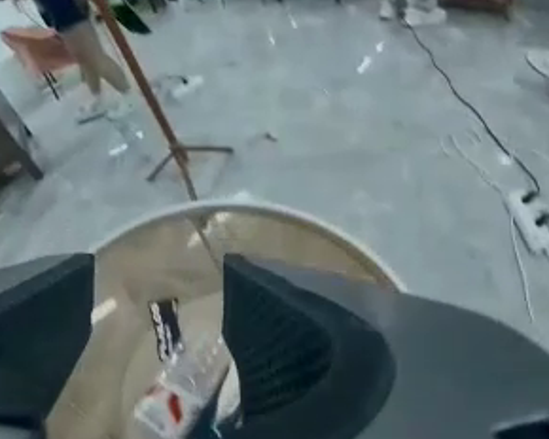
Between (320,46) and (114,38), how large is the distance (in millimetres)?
1477

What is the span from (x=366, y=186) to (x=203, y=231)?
2.249 ft

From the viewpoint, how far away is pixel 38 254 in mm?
1023

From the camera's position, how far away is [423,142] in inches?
44.68

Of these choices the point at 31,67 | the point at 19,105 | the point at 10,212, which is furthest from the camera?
the point at 19,105

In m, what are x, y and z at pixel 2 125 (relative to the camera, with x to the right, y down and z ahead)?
(-1.386, -0.389, 0.984)

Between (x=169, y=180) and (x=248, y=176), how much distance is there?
0.357 m

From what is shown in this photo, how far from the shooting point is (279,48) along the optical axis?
178.0 centimetres

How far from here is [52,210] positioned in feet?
3.835

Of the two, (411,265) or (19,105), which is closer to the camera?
(411,265)

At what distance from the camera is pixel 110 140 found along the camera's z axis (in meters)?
1.451

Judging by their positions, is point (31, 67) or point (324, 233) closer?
point (324, 233)

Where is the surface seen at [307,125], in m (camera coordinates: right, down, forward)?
(0.163, -0.406, 1.291)

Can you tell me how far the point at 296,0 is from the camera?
91.17 inches

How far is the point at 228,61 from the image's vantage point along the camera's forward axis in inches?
70.91

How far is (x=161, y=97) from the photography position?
164.1 cm

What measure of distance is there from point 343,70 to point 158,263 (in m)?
1.417

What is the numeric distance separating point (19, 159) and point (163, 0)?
12.765 feet

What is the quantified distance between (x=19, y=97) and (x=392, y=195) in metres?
3.451

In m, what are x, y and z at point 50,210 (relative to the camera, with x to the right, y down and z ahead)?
(-1.091, 0.036, 1.171)

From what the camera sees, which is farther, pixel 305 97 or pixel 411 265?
pixel 305 97

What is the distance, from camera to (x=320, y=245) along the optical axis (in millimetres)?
490

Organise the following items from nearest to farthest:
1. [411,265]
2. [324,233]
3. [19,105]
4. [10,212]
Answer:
[324,233], [411,265], [10,212], [19,105]
